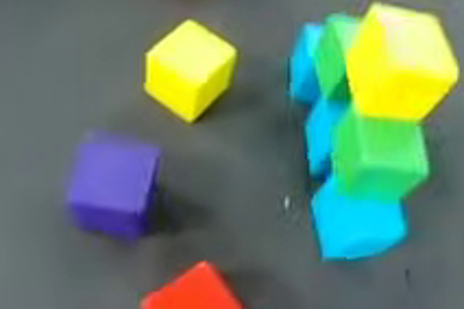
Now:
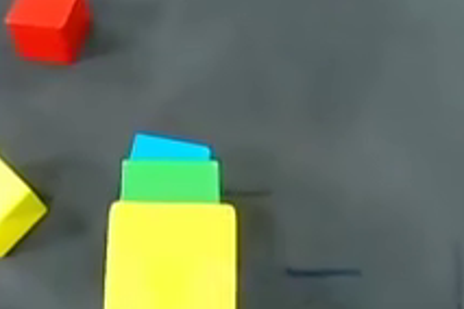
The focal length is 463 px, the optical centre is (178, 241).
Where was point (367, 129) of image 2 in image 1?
hidden
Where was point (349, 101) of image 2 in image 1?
hidden
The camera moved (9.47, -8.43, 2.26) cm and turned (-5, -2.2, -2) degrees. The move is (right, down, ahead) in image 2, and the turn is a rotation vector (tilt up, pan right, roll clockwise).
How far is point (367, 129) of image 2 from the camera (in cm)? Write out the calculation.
Match in image 1: hidden, so can't triangulate
Estimated depth ~ 21.4 cm
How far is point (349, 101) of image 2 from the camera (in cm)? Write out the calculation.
Match in image 1: hidden, so can't triangulate
Estimated depth ~ 21.7 cm
